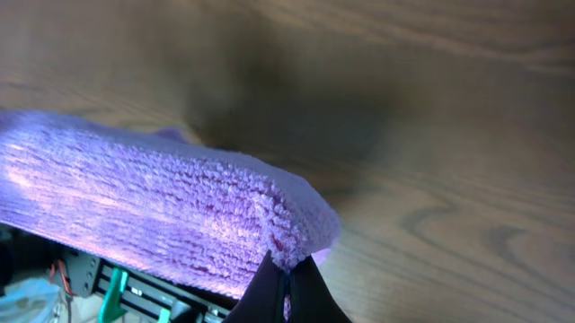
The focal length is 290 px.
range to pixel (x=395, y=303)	13.8 in
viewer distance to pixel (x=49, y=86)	19.1 in
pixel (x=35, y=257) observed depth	15.9 in
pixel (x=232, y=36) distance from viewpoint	16.4 in
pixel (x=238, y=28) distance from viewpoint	16.3 in
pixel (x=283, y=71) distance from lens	15.6 in
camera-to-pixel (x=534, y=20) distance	13.1 in
